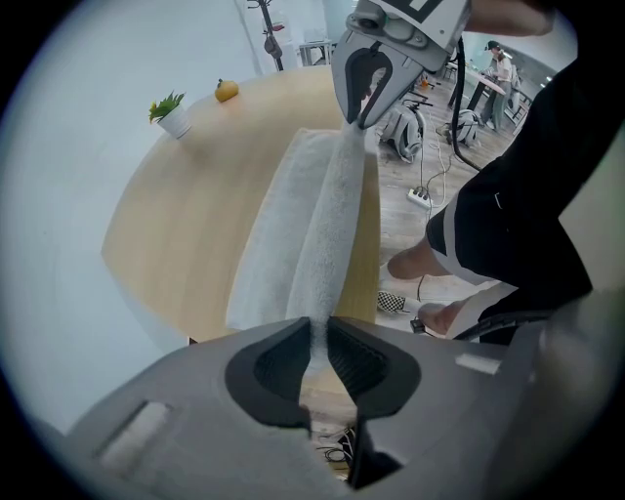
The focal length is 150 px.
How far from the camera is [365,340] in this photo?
0.231ft

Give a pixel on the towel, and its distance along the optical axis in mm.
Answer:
(292, 220), 162 mm

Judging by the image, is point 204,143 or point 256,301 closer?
point 256,301

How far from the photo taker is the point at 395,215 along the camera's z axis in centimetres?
92.5

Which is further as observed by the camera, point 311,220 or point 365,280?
point 311,220

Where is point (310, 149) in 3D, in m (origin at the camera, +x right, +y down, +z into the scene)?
(-0.008, -0.143, 0.195)

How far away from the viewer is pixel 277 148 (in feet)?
0.68

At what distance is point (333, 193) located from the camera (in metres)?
0.14

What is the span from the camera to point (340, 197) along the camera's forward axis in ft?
0.45

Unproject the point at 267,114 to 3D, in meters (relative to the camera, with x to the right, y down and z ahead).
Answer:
(-0.111, -0.302, 0.261)

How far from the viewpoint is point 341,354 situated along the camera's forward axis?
8.7 centimetres

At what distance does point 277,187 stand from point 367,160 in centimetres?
12.7

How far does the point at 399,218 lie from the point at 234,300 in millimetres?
1047

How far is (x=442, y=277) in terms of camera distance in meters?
0.77

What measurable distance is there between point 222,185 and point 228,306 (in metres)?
0.18

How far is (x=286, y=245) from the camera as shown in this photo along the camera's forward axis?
153 millimetres

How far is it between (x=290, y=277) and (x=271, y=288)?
22 millimetres

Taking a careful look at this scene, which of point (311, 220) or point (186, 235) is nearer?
point (311, 220)
